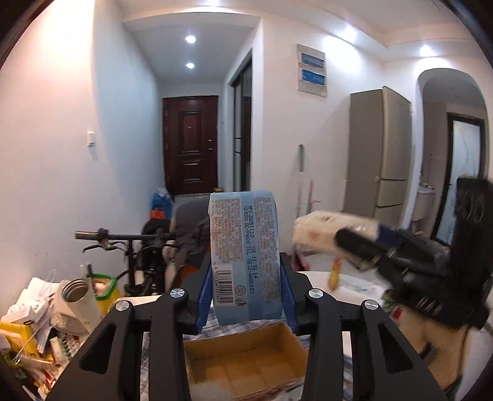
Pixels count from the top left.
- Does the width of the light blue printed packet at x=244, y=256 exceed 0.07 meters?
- No
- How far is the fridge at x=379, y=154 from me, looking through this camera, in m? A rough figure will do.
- ~1.29 meters
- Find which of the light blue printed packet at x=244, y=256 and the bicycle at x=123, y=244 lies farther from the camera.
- The bicycle
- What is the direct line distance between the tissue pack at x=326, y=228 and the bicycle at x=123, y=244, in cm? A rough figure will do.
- ~76 centimeters
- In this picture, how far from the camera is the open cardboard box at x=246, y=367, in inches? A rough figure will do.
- ~12 inches
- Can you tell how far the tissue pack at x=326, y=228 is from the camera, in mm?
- ~151 millimeters
